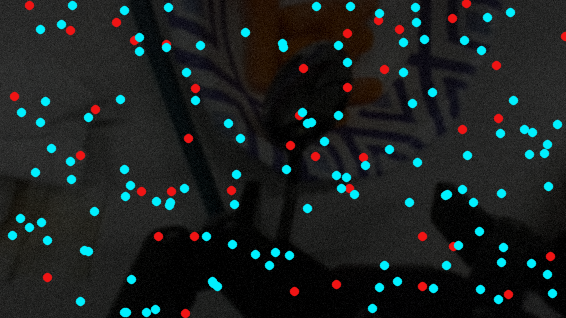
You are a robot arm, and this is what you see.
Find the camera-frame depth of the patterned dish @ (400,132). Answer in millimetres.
168 millimetres.

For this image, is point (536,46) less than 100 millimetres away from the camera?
No.

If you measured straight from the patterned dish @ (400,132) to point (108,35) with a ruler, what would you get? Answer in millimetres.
147 millimetres.

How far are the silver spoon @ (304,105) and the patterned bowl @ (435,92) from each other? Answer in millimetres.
79 millimetres.

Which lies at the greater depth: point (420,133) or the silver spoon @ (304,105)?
Point (420,133).

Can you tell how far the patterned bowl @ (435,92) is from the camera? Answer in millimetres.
166 millimetres.

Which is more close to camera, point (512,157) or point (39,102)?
Point (39,102).

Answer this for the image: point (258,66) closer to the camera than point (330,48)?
No.

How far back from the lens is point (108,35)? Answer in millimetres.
147 millimetres.

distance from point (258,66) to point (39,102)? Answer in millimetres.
92 millimetres.

